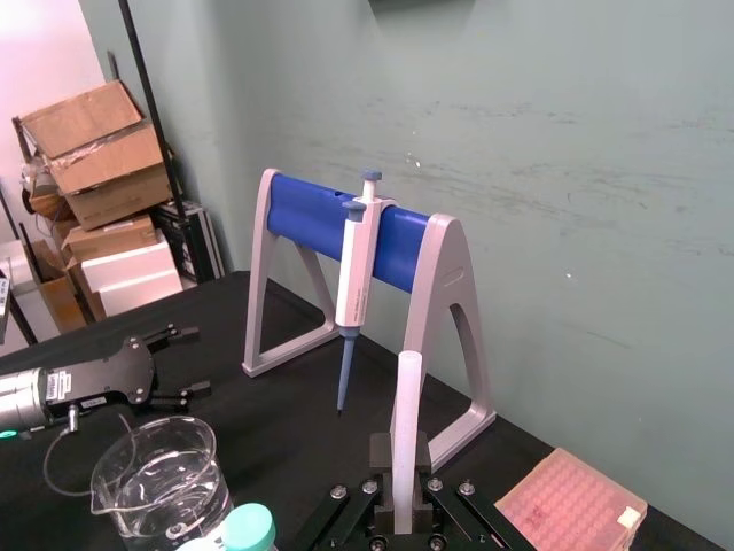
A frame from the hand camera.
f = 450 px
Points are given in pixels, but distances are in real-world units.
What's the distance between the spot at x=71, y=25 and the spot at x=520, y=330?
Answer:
Close to 238.8 cm.
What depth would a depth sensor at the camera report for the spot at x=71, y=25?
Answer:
203.2 cm.
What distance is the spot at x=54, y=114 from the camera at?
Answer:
152.9 cm from the camera.
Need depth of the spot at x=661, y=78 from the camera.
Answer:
52.3 cm or so.
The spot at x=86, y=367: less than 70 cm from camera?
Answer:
Yep
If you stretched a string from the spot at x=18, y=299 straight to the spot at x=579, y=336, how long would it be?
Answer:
Estimated: 128.8 cm.
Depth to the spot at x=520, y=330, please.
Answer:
Maybe 81.1 cm.
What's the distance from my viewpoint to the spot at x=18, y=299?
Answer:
Maybe 112.6 cm.
